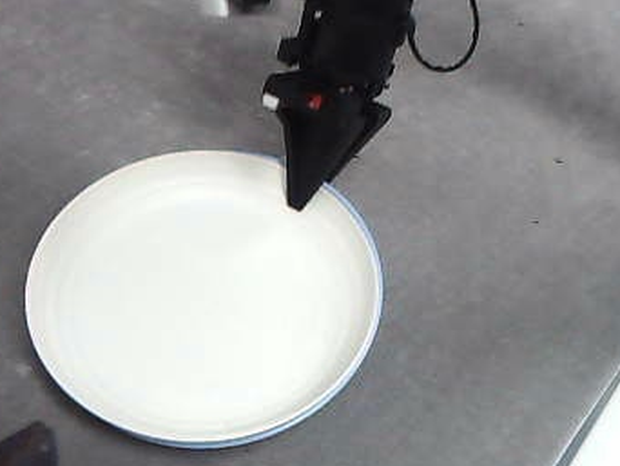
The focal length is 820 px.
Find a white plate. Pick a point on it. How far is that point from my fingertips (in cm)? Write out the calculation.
Where the fingertips would meet: at (370, 441), depth ≈ 12.3 cm
White plate: at (202, 310), depth ≈ 54.0 cm
Ahead = object depth - fingertip depth = 54.0 - 12.3 = 41.7 cm
Right of the fingertips ≈ -10.7 cm
Down from the fingertips ≈ 1.5 cm
Straight-line distance = sqrt(ahead^2 + right^2 + down^2) = sqrt(41.7^2 + (-10.7)^2 + 1.5^2) = 43.1 cm
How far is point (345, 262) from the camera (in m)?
0.571
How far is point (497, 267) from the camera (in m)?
0.593
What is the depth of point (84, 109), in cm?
66.7
